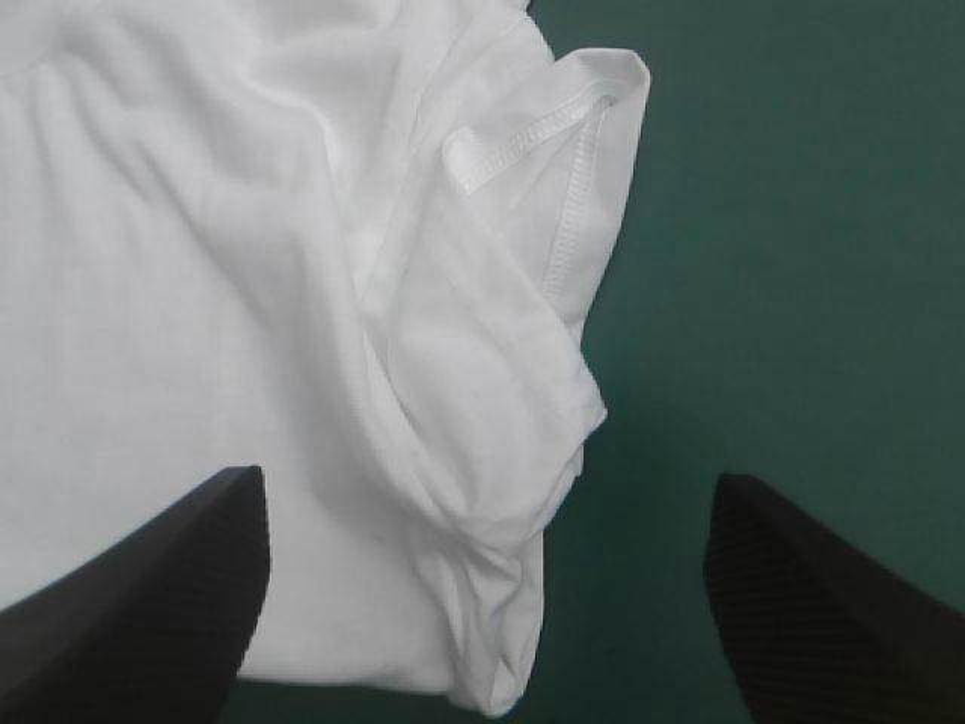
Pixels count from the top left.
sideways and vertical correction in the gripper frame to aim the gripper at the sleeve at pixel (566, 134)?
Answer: right: 2.8 centimetres, up: 4.4 centimetres
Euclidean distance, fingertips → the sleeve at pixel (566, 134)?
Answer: 17.5 centimetres
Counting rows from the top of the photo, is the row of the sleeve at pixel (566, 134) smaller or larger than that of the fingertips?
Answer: smaller
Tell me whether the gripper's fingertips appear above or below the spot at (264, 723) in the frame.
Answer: above
